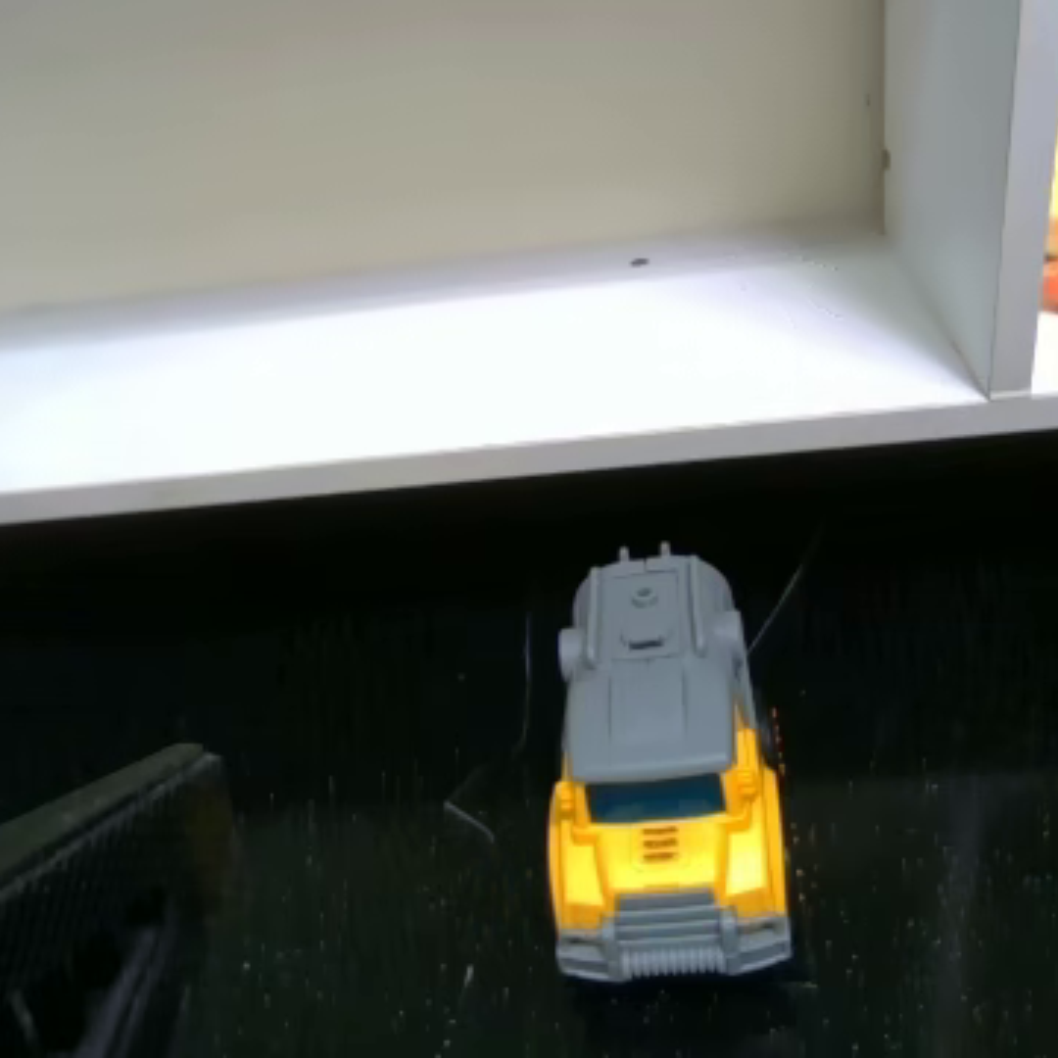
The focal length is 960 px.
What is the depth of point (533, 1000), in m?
0.24
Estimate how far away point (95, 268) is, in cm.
47.2
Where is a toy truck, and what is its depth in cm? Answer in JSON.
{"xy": [665, 797], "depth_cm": 21.9}
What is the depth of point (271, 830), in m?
0.30
